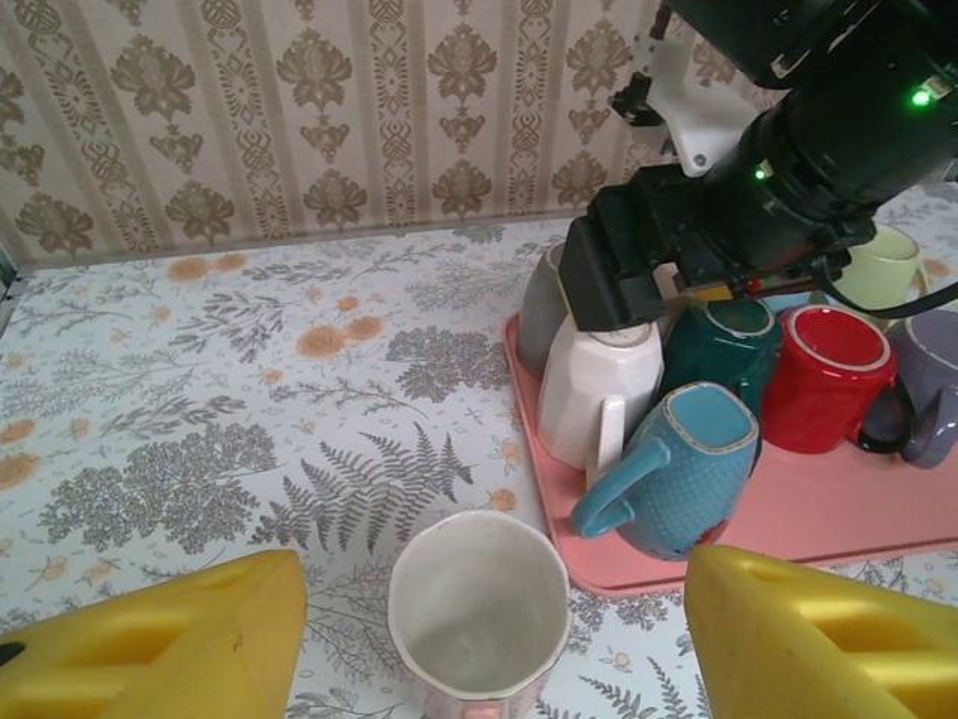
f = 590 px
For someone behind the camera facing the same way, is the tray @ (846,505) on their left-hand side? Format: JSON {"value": "no"}
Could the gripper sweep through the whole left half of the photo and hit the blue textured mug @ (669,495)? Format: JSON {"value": "no"}
